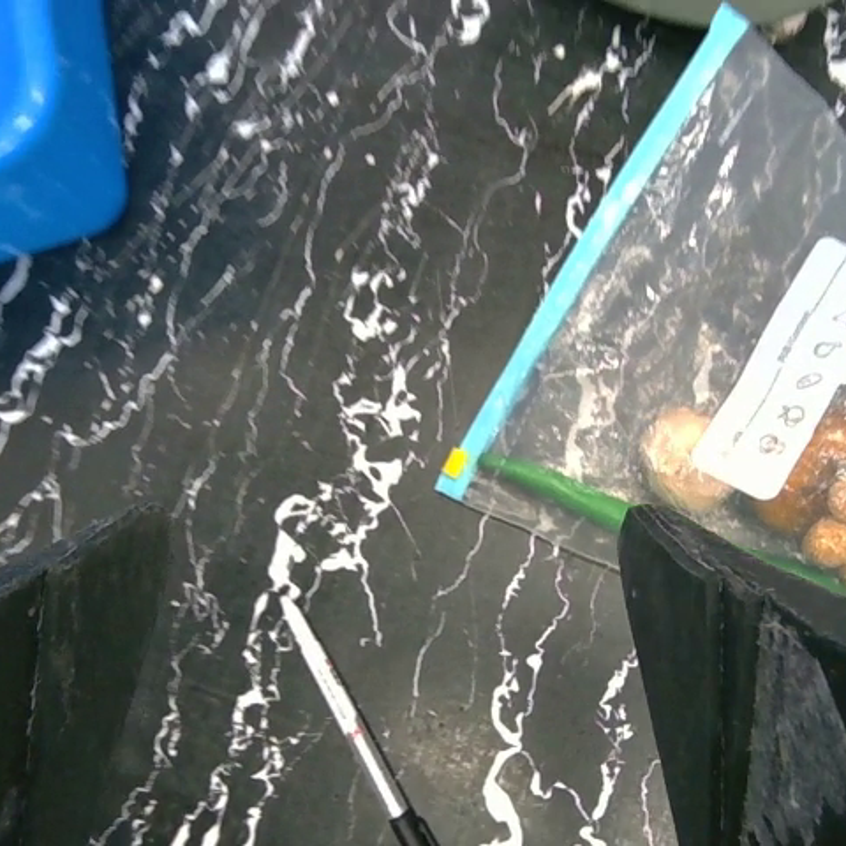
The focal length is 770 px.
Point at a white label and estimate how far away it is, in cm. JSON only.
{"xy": [801, 365], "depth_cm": 32.5}
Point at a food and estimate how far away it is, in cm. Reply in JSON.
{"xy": [686, 489], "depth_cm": 34.6}
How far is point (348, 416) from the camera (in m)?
0.416
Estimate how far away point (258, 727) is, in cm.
39.2
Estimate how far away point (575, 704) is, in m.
0.371
